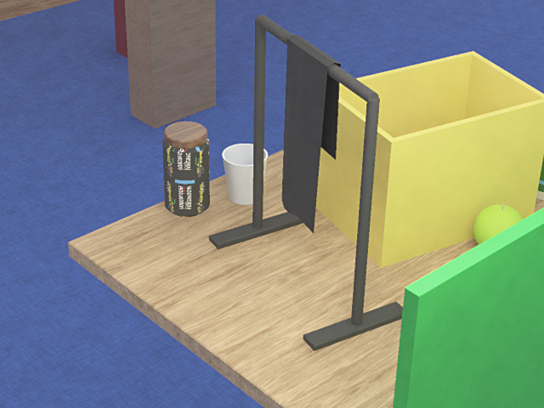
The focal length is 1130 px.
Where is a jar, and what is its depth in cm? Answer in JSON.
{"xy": [186, 168], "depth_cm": 179.0}
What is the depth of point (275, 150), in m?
3.805
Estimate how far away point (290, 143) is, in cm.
159.9
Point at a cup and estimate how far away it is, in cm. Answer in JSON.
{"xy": [240, 172], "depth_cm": 183.6}
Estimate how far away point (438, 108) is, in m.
1.900
